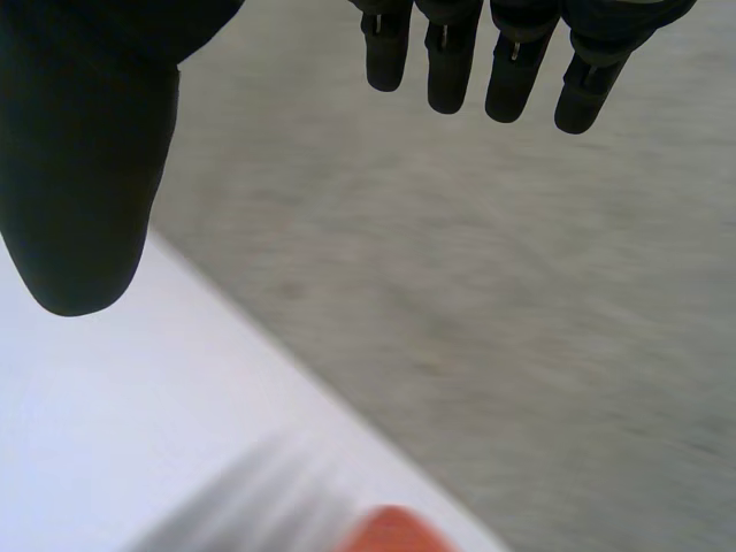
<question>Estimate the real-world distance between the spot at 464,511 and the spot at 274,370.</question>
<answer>29.2 cm.</answer>
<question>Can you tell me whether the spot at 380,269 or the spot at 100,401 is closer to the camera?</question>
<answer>The spot at 100,401.</answer>
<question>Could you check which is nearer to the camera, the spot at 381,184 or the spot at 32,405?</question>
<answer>The spot at 32,405.</answer>
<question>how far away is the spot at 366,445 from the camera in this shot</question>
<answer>53.4 cm.</answer>
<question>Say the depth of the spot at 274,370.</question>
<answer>54.1 cm.</answer>
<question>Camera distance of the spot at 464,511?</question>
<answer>55.8 cm.</answer>
